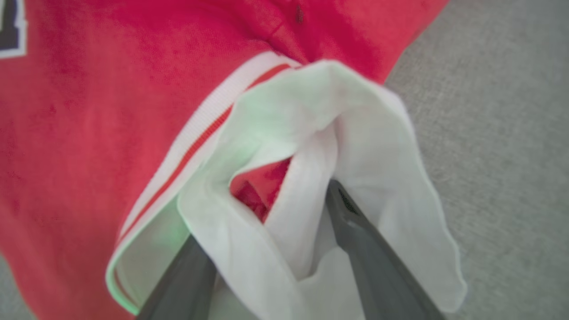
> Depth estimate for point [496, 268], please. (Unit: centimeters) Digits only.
8.9
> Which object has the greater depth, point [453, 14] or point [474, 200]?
point [453, 14]
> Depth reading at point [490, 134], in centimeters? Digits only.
10.1
